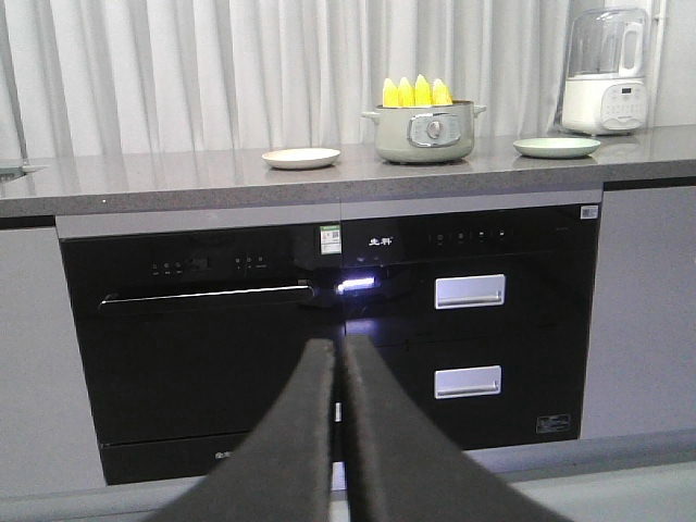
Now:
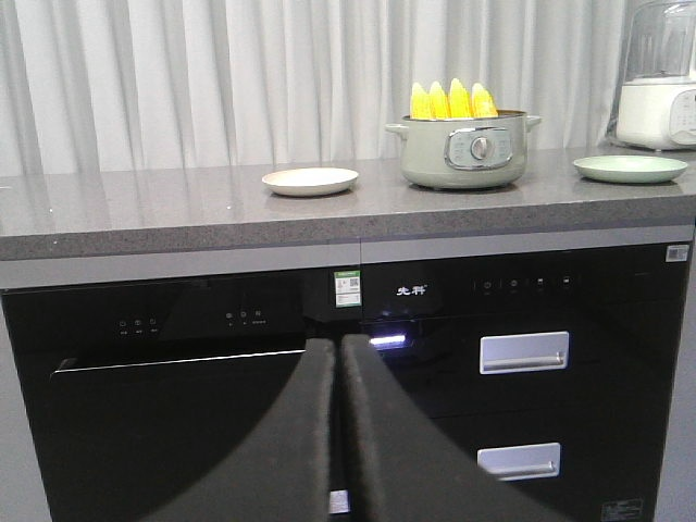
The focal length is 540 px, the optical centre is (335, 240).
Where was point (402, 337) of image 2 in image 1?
[372, 279]
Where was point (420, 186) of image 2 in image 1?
[390, 162]
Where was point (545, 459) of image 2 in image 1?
[489, 379]
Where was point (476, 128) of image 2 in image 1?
[433, 114]
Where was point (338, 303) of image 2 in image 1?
[323, 251]
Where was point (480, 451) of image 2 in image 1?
[437, 372]
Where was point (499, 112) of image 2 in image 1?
[454, 102]
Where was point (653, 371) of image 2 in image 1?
[573, 307]
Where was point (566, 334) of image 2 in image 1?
[502, 277]
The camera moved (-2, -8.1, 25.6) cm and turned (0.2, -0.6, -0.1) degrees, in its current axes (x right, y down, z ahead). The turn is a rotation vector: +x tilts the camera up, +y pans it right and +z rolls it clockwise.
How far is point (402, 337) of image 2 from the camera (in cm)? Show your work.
Match in image 1: (372, 279)
Lens distortion: small
With the camera's turn undone = (372, 279) rotated by (-0.2, 0.6, 0.1) degrees = (378, 281)
Parallax in y = 281 - 337 = -56 px
Pixels from centre = 281 - 240 = 41 px
Depth = (focal length * move down - pixels from centre * move ahead) / parallax = (540 * (-8.1) - 41 * 25.6) / (-56) = (-4374 - 1049.6) / (-56) = -5423.6 / (-56) = 96.9 cm
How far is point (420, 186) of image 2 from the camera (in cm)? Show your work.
Match in image 1: (390, 162)
Lens distortion: small
With the camera's turn undone = (390, 162) rotated by (-0.2, 0.6, 0.1) degrees = (396, 164)
Parallax in x = 396 - 420 = -24 px
Pixels from centre = 396 - 335 = 61 px
Depth = (focal length * move right - pixels from centre * move ahead) / parallax = (540 * (-2) - 61 * 25.6) / (-24) = (-1080 - 1561.6) / (-24) = -2641.6 / (-24) = 110.1 cm
